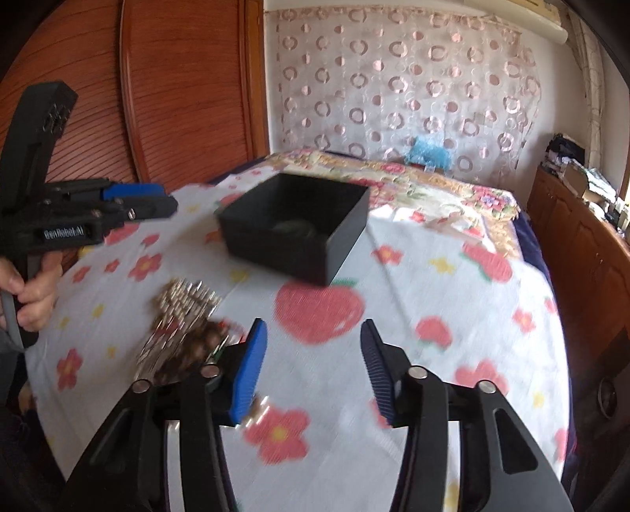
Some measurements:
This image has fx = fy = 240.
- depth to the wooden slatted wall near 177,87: 70 cm
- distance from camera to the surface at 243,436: 13 cm
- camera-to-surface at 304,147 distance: 212 cm
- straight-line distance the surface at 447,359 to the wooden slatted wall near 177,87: 121 cm
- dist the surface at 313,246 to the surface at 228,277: 10 cm
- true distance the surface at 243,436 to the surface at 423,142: 212 cm
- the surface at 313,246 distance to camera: 20 cm
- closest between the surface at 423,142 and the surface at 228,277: the surface at 228,277
